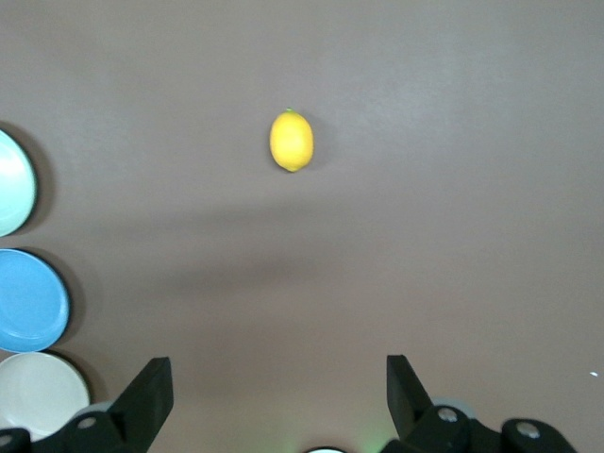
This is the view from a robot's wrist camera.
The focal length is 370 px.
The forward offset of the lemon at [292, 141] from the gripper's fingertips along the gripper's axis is 15.0 inches.
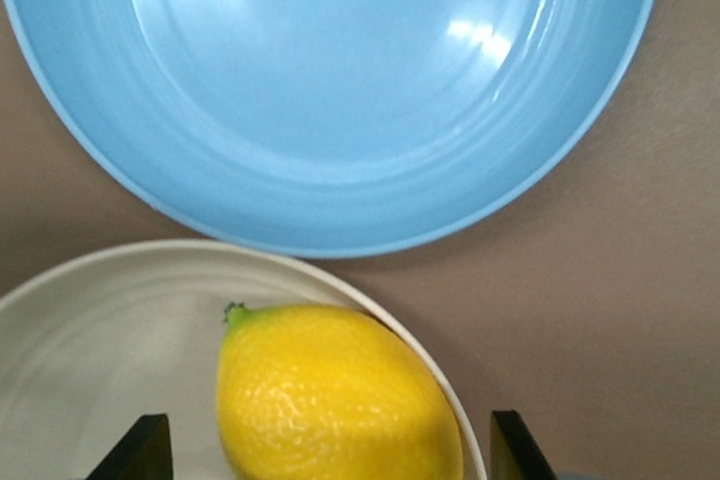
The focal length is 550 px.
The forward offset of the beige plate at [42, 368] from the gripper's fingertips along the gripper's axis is 1.1 inches.
